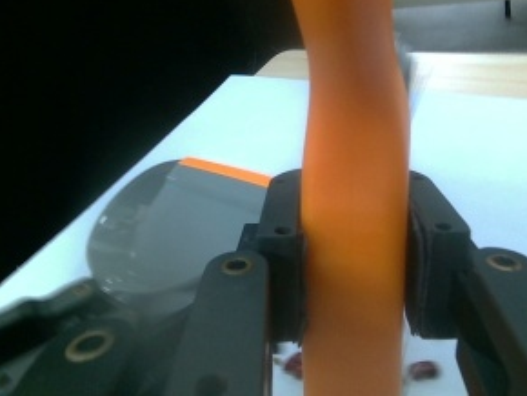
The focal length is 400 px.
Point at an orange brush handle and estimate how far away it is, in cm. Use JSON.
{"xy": [357, 138], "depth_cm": 8.2}
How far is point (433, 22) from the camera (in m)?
1.82
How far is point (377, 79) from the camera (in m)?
0.08
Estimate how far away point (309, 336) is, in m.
0.09
